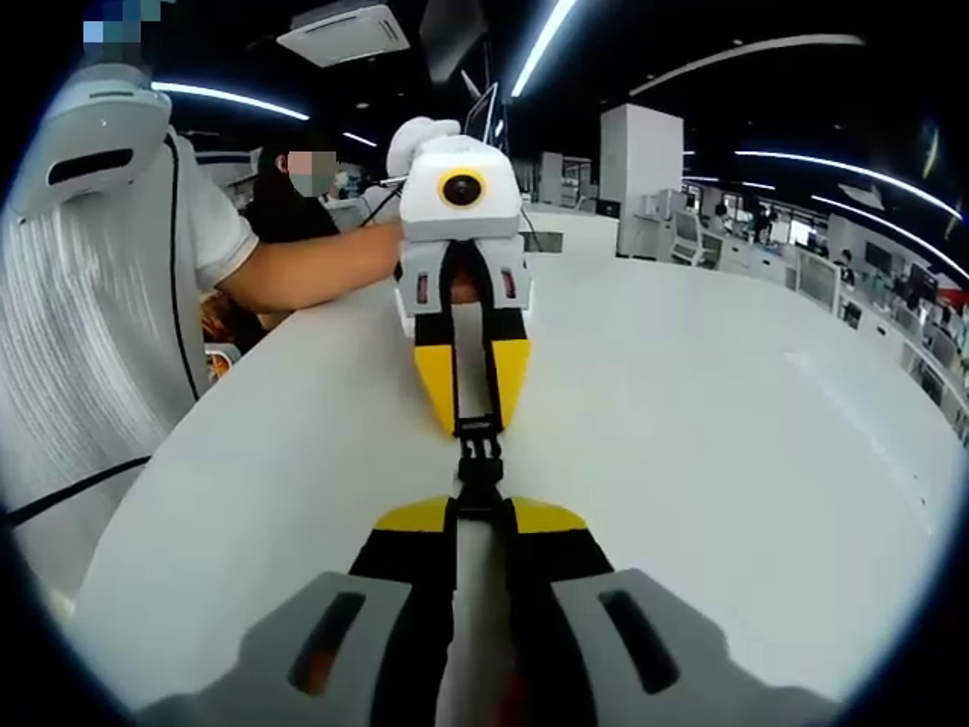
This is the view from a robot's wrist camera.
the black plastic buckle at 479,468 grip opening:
2.1 centimetres
